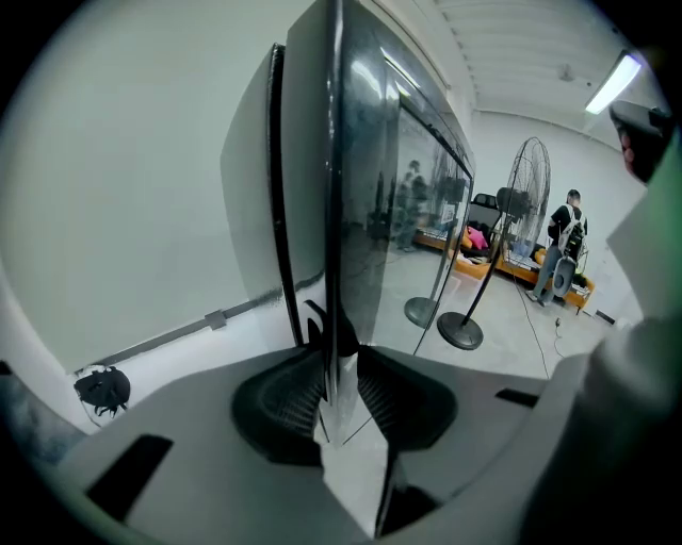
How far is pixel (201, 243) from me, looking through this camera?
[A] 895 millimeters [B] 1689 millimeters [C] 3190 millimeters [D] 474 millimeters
[D] 474 millimeters
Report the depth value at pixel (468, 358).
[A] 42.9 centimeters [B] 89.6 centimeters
[B] 89.6 centimeters
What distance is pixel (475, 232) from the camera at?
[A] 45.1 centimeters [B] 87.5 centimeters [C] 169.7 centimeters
[C] 169.7 centimeters
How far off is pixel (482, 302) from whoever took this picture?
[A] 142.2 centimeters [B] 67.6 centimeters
[A] 142.2 centimeters
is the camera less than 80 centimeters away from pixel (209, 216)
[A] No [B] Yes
[B] Yes
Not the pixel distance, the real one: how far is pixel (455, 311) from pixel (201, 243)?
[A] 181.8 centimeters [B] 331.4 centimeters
[A] 181.8 centimeters
